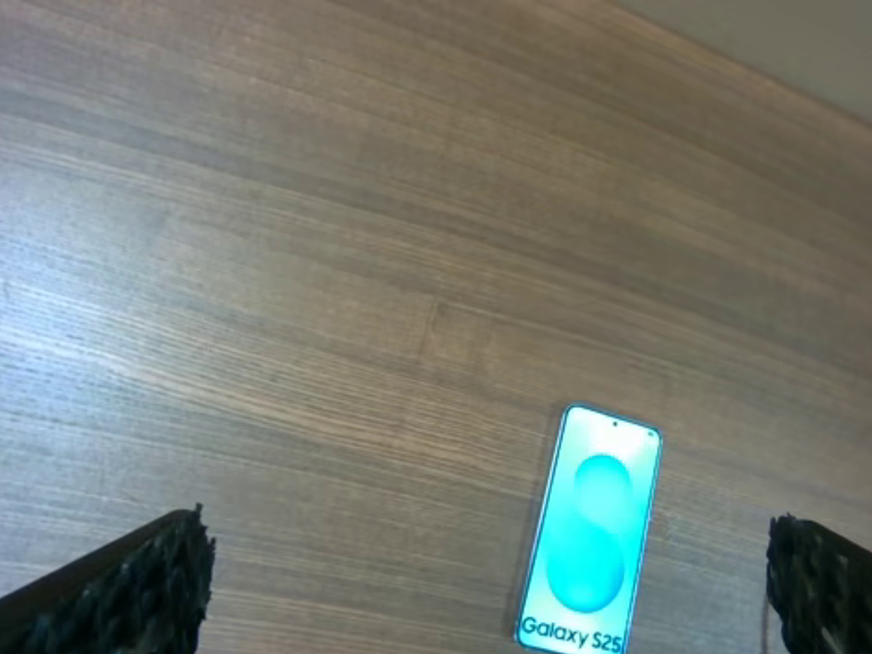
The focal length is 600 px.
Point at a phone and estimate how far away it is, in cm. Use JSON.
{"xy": [597, 506], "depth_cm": 37.6}
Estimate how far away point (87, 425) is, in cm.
31.3
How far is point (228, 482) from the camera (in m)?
0.326
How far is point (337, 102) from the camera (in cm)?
39.5
